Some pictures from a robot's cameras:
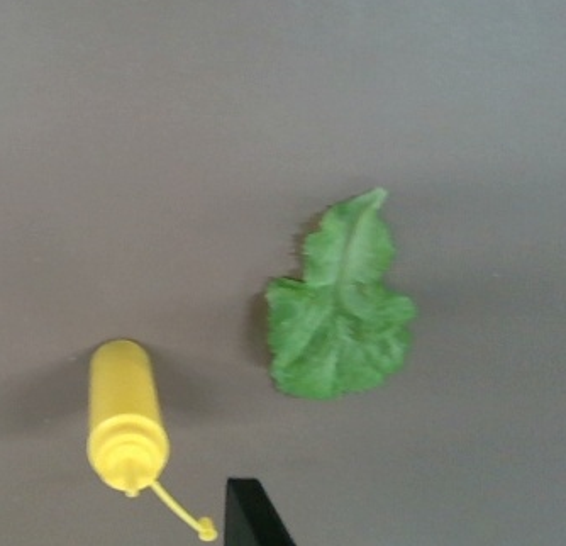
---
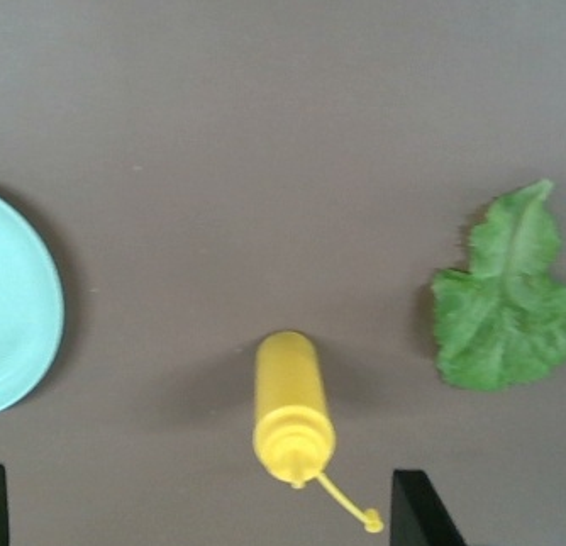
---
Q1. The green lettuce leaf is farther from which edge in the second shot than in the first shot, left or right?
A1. Left.

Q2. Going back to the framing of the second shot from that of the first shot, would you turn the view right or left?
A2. Left.

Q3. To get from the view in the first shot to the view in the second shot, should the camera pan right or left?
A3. Left.

